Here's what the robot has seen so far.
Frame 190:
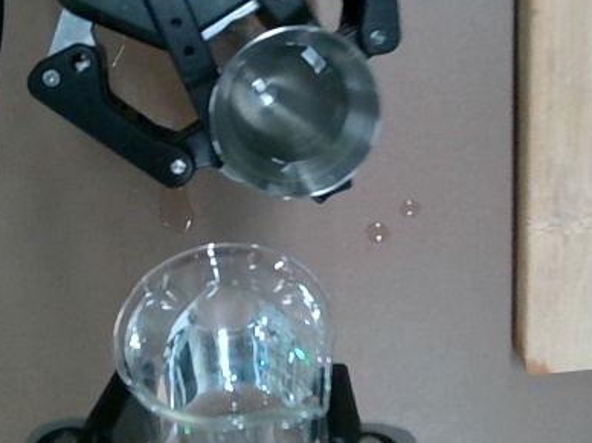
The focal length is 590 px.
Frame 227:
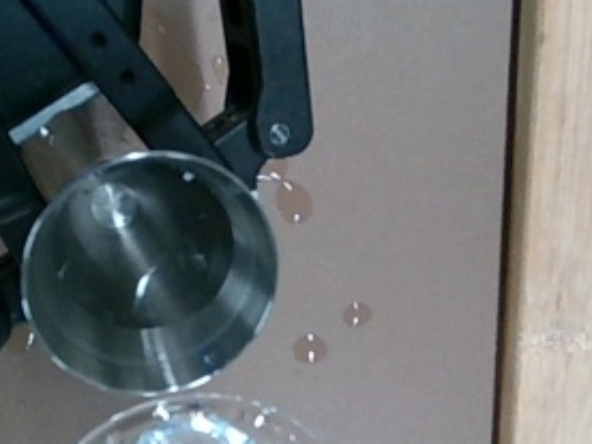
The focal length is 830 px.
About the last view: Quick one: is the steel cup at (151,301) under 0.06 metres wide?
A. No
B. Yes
B. Yes
